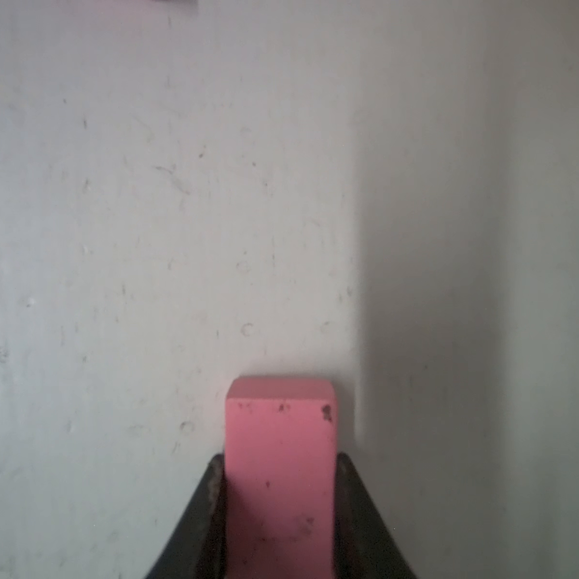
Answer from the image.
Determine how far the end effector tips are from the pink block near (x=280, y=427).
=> Looks like 2.2 cm.
